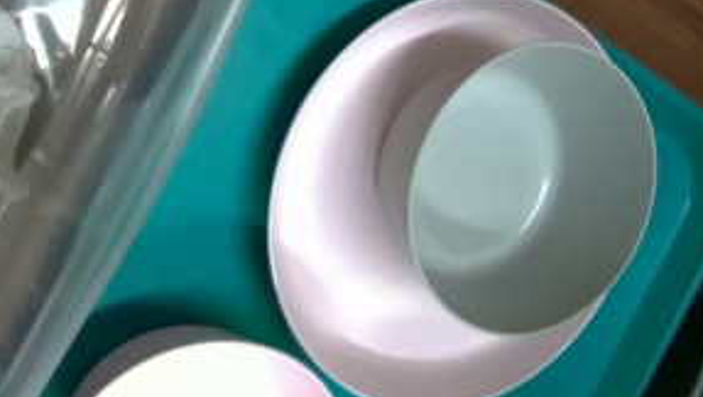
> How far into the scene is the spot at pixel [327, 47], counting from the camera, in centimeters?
33.1cm
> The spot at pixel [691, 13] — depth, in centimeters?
42.2cm
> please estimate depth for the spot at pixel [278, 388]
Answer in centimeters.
32.2cm
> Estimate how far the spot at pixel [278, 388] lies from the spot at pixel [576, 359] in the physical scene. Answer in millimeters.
184mm
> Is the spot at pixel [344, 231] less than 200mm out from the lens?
No
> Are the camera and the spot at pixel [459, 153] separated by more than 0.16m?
Yes
